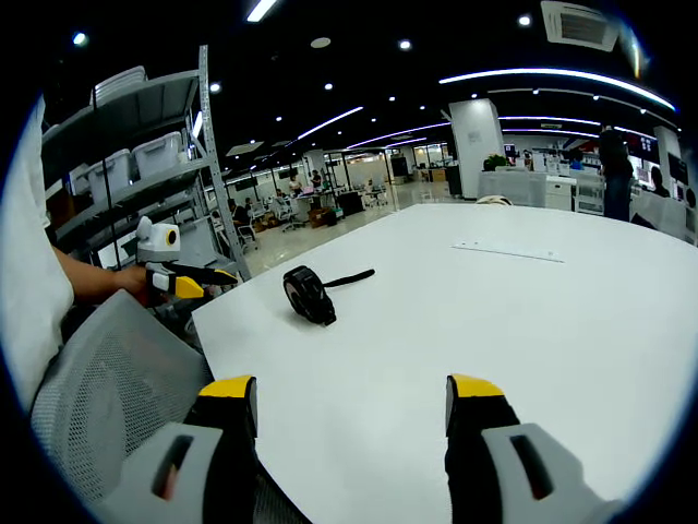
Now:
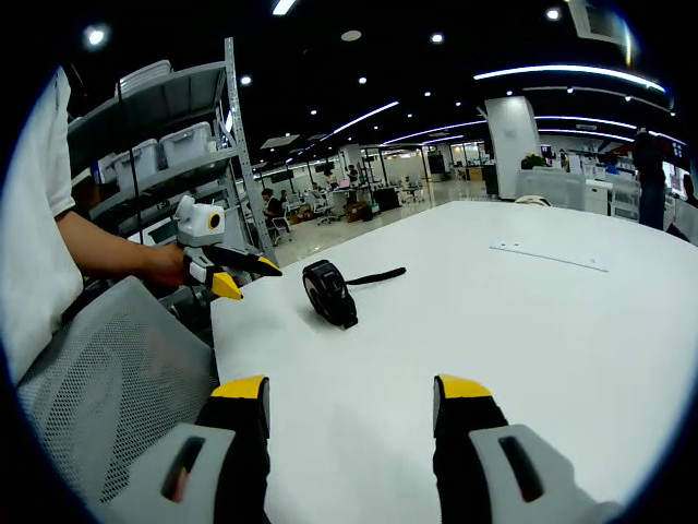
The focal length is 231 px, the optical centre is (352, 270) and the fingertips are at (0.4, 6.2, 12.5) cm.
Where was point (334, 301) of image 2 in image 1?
[314, 302]
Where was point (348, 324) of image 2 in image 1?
[328, 322]
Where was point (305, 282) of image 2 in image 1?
[287, 286]
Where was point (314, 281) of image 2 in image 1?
[296, 285]
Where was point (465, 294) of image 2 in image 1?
[432, 290]
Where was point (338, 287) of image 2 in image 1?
[318, 289]
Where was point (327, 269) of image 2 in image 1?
[307, 273]
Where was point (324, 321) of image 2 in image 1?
[305, 321]
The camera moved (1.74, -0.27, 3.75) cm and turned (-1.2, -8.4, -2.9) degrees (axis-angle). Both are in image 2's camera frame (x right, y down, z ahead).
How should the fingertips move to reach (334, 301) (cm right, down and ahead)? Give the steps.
In image 1: (314, 302)
Lens distortion: small
Without the rotation = (314, 302) rotated by (1.2, 8.4, 2.9) degrees = (347, 296)
Disparity in x = 347 - 334 = 13 px
Pixels from centre = 347 - 352 = -5 px
Depth = (focal length * move right - pixels from centre * move ahead) / disparity = (231 * 1.74 - (-5) * 3.75) / 13 = (401.94 - (-18.75)) / 13 = 420.69 / 13 = 32.4 cm
Right of the camera: about -2.5 cm
Down from the camera: about 4.5 cm
Offset = (right, down, depth) - fingertips = (-2.5, 4.5, 32.4) - (0.4, 6.2, 12.5) = (-2.9, -1.7, 19.9) cm
Between the fingers? no
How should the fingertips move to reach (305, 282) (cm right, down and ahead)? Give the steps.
In image 1: (287, 286)
Lens distortion: too large to triangulate
Depth: about 36.2 cm
Right of the camera = (x - centre x) * depth / focal length = (305 - 352) * 36.2 / 231 = -7.4 cm
Down from the camera = (y - centre y) * depth / focal length = (282 - 270) * 36.2 / 231 = 1.9 cm
Offset = (right, down, depth) - fingertips = (-7.4, 1.9, 36.2) - (0.4, 6.2, 12.5) = (-7.8, -4.3, 23.7) cm
Between the fingers? no
